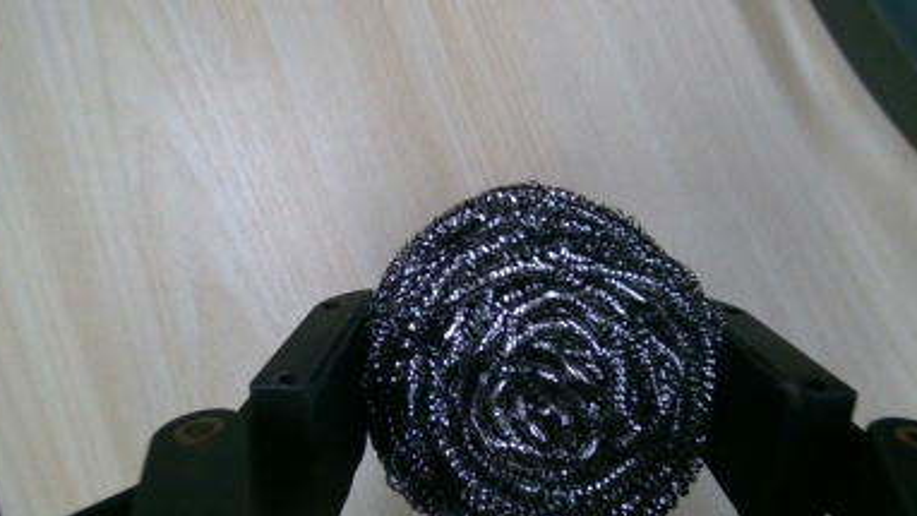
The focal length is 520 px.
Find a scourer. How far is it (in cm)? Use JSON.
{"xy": [546, 327], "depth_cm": 7.1}
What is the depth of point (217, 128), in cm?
13.0
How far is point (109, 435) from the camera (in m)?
0.129
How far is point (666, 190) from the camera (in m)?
0.127
